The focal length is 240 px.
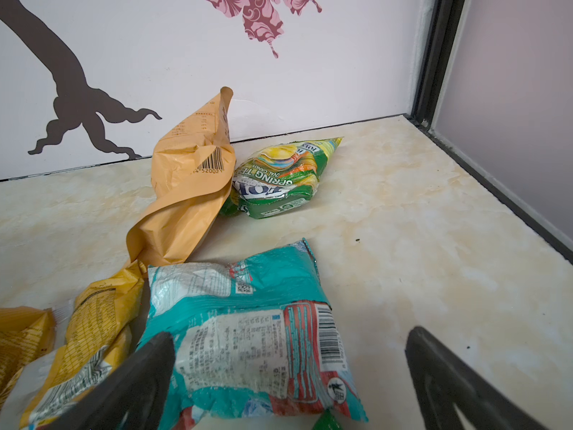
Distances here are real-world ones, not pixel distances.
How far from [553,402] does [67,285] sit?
39.6 cm

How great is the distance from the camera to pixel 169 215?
20.7cm

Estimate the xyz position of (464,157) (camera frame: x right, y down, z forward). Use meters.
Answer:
(0.290, -0.088, 0.385)

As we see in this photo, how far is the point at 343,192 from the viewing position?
0.972ft

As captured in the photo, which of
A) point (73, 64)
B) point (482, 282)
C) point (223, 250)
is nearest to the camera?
point (482, 282)

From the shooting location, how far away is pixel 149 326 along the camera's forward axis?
0.519 feet

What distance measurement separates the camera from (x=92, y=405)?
63 mm

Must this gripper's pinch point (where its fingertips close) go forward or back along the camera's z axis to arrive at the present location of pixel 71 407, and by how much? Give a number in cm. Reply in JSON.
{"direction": "back", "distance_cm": 3.3}

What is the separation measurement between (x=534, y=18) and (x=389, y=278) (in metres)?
0.316

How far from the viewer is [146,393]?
8.2 centimetres

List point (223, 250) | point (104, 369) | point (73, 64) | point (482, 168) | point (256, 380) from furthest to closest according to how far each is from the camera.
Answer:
point (73, 64)
point (482, 168)
point (223, 250)
point (104, 369)
point (256, 380)

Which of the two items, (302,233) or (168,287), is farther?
(302,233)

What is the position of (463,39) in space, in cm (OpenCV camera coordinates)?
(26.9, -25.0, 35.1)

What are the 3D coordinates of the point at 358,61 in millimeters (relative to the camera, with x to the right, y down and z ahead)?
(127, -255, 413)

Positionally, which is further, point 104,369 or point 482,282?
point 482,282

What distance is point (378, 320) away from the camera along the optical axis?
18.7 cm

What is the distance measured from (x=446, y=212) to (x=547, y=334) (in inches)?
4.64

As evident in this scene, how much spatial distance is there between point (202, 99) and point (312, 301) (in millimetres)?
401

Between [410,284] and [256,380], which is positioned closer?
[256,380]

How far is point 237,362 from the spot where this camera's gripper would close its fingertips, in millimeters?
49

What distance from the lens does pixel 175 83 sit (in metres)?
0.409

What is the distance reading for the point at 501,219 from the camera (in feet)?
0.778

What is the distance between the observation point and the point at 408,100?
17.90 inches

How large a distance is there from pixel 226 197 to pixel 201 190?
0.067ft

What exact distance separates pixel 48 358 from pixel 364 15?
0.532 meters

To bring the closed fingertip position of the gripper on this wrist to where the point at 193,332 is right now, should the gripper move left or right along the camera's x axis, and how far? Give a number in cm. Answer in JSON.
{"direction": "left", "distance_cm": 5.4}

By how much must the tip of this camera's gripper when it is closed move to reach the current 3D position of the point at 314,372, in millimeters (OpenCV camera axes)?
(15, 36, 42)
